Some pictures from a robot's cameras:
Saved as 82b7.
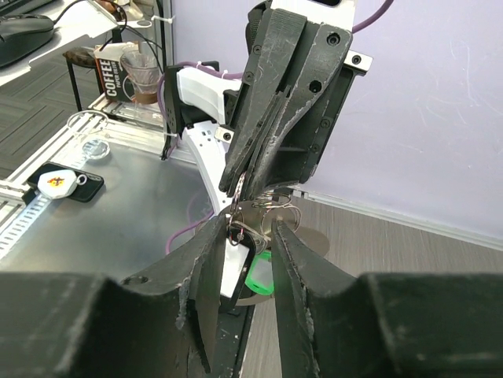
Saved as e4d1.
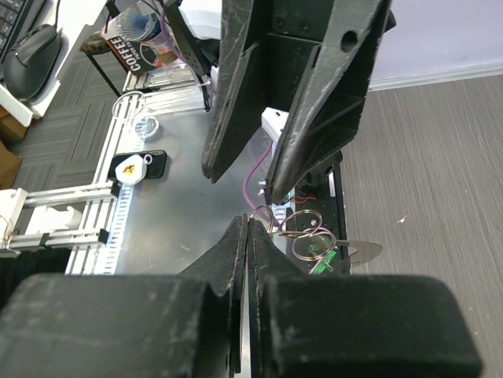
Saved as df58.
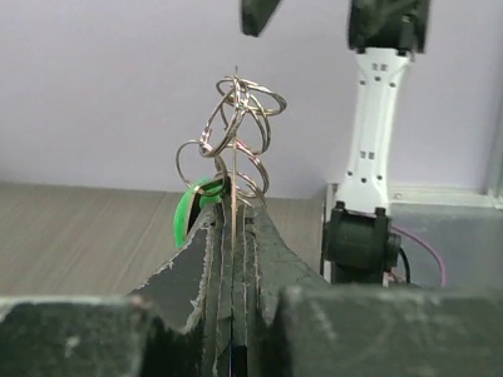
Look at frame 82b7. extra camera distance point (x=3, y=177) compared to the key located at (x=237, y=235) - 1.5m
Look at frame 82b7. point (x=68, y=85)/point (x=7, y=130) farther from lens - point (x=68, y=85)
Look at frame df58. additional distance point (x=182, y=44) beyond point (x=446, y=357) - 0.8m
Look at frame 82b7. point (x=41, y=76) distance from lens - 2.4m
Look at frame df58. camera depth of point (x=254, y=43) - 0.8m
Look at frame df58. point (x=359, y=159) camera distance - 0.6m
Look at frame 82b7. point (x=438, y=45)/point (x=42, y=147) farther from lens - point (x=42, y=147)
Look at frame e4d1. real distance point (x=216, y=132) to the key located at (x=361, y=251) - 0.5m
